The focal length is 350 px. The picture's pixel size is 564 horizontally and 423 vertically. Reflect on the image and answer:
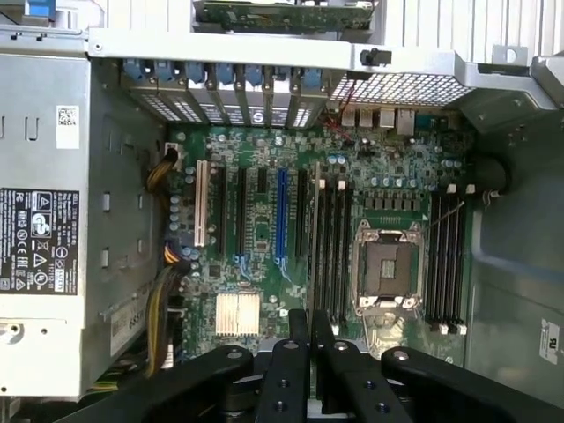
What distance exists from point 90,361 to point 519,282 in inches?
13.66

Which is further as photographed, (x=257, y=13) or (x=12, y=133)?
(x=257, y=13)

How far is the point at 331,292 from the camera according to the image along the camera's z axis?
0.364m

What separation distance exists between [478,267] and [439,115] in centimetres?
16.4

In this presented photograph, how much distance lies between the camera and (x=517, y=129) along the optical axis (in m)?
0.290

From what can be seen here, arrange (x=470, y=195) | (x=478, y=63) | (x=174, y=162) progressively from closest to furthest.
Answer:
(x=478, y=63)
(x=174, y=162)
(x=470, y=195)

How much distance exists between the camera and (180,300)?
1.164ft

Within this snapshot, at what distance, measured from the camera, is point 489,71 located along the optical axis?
0.767 ft

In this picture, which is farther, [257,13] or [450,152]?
[450,152]

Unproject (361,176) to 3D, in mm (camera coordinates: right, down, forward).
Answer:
(84, -41, 365)

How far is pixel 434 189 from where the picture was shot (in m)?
0.363

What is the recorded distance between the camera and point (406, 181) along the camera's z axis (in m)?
0.367

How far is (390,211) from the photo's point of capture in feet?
1.202

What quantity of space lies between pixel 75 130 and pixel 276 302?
9.59 inches

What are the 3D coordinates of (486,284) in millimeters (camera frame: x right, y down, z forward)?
(208, 70, 349)

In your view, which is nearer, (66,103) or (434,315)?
(66,103)

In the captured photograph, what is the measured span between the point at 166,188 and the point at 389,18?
307 mm

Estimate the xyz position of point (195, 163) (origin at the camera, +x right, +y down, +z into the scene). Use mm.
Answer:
(-89, -53, 357)

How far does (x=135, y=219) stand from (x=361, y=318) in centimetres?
24.6

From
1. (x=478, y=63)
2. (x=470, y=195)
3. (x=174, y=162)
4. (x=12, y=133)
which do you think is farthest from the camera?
(x=470, y=195)

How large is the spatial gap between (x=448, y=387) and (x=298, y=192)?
27.9cm

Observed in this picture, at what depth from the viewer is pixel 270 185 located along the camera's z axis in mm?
361

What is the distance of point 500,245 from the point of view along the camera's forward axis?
33.2 centimetres
